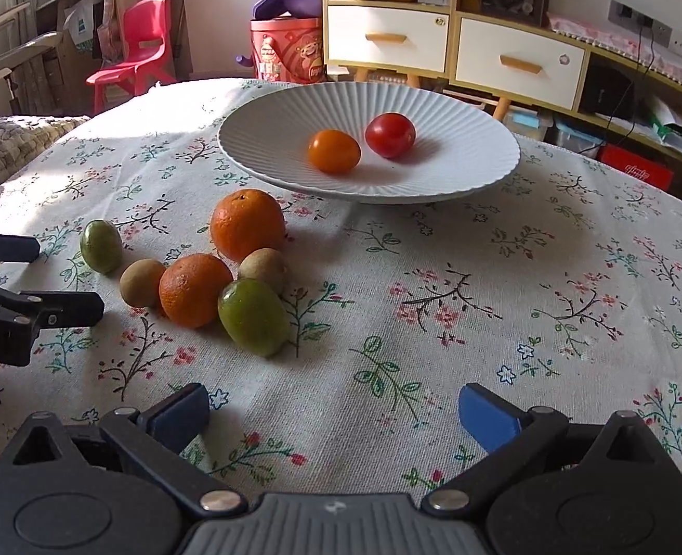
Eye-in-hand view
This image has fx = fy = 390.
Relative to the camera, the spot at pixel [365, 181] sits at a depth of 0.263 m.
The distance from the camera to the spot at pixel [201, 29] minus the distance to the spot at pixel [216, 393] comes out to 1.243 m.
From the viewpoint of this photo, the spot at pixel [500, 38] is 0.861 m away.
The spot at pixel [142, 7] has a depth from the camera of 1.078 m.
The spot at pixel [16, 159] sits 0.333 m from the camera.
